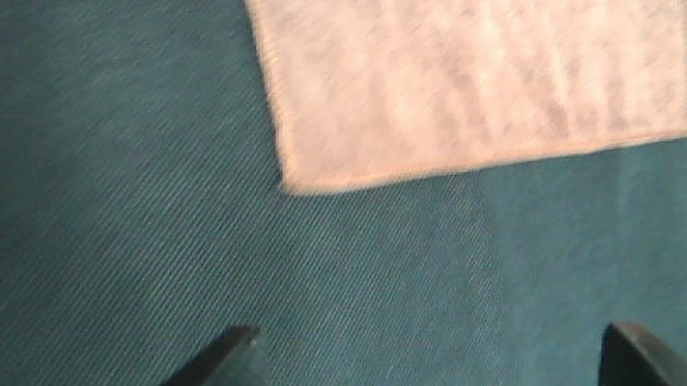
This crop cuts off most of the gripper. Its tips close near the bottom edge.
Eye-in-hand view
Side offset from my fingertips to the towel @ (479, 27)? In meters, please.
About 0.027 meters to the right.
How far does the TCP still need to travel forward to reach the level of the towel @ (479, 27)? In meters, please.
Approximately 0.251 meters.
